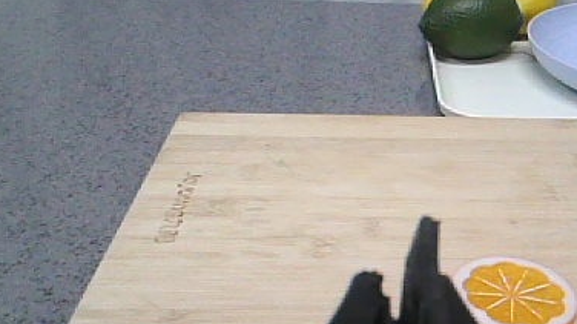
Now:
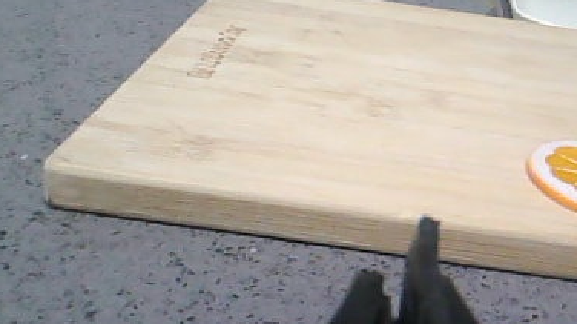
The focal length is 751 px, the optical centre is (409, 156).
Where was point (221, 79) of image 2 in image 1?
[185, 240]
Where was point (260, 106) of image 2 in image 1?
[220, 266]
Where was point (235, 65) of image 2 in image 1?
[195, 220]
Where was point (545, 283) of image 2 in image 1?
out of view
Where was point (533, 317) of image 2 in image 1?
out of view
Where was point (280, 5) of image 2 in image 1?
[228, 139]
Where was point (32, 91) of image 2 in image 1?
[23, 271]
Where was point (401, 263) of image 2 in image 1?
out of view
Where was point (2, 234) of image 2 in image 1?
out of view
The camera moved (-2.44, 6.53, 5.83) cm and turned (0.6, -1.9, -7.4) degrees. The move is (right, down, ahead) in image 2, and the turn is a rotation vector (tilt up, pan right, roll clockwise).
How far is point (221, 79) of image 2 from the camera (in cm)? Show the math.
Match in image 1: (185, 240)
Lens distortion: small
With the camera's turn undone = (185, 240) rotated by (-0.6, 1.9, 7.4) degrees = (202, 219)
Shift in y = 219 - 79 = 140 px
Pixels from centre = 219 - 156 = 63 px
Depth = (focal length * move down - pixels from centre * move ahead) / shift = (751 * 6.53 - 63 * 5.83) / 140 = (4904.03 - 367.29) / 140 = 4536.74 / 140 = 32.4 cm
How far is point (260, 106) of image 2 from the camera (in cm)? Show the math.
Match in image 1: (220, 266)
Lens distortion: small
With the camera's turn undone = (220, 266) rotated by (-0.6, 1.9, 7.4) degrees = (233, 250)
Shift in y = 250 - 106 = 144 px
Pixels from centre = 250 - 156 = 94 px
Depth = (focal length * move down - pixels from centre * move ahead) / shift = (751 * 6.53 - 94 * 5.83) / 144 = (4904.03 - 548.02) / 144 = 4356.01 / 144 = 30.3 cm
